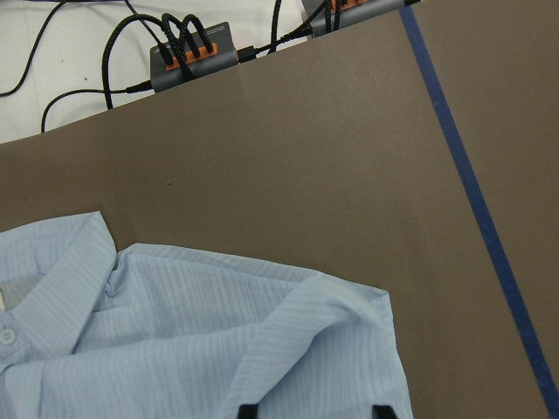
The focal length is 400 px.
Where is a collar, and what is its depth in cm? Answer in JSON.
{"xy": [66, 249], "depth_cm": 31.8}
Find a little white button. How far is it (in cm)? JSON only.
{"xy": [9, 333], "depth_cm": 31.3}
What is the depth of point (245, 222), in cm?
30.5
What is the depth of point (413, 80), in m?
0.31
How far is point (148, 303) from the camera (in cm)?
29.9
